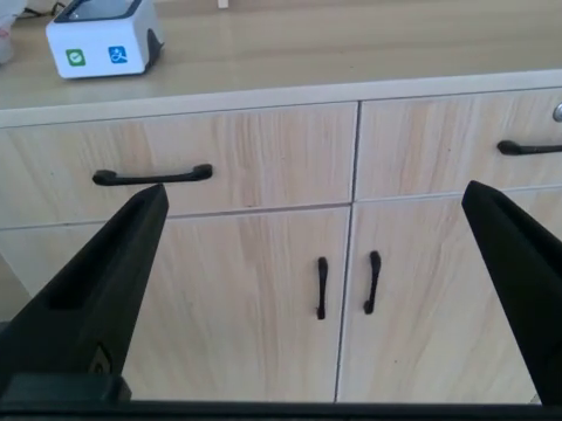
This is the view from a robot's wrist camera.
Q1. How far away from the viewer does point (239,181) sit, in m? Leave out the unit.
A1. 0.449

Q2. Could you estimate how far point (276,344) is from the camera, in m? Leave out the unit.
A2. 0.688

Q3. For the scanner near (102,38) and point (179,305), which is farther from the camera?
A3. point (179,305)

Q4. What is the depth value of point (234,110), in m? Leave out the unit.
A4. 0.393

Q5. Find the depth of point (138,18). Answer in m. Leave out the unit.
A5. 0.417

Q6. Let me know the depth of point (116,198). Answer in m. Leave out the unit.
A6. 0.453

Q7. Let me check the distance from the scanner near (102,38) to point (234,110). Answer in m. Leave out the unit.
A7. 0.159

